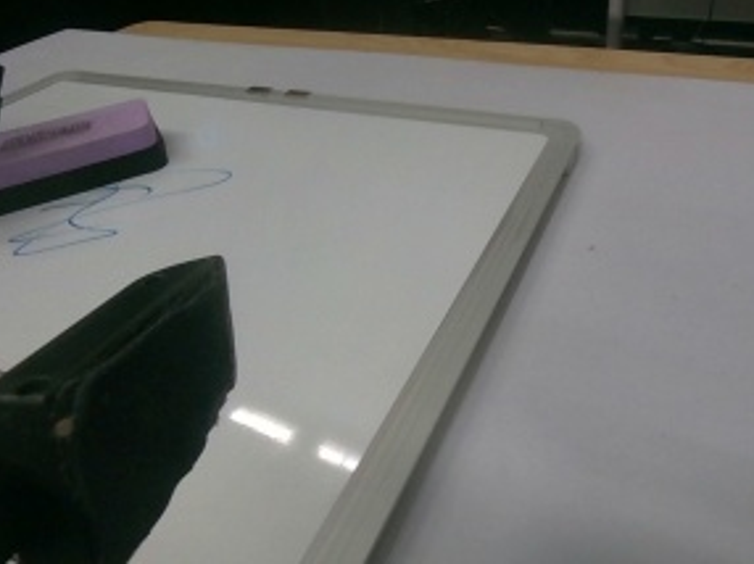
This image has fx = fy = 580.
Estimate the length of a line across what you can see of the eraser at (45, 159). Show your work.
True size ≈ 4.4 cm
Opposite edges: (36, 125), (56, 196)
Size in pixels = √((56 - 36)² + (196 - 125)²) = 74 px
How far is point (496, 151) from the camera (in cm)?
31.9
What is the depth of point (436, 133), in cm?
34.2
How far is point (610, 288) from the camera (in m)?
0.235
